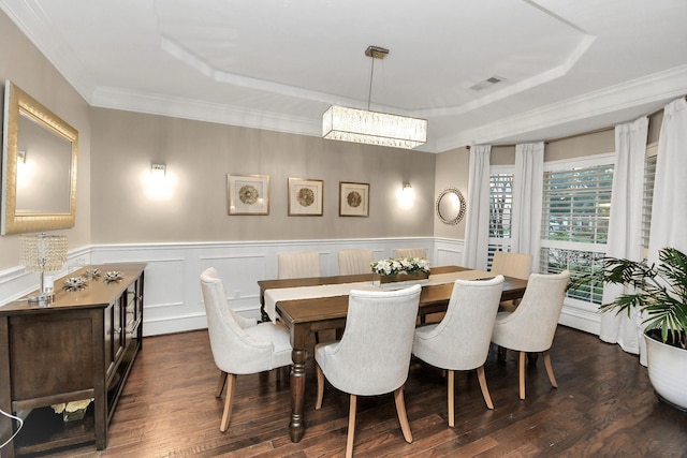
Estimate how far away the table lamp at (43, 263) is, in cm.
180.3
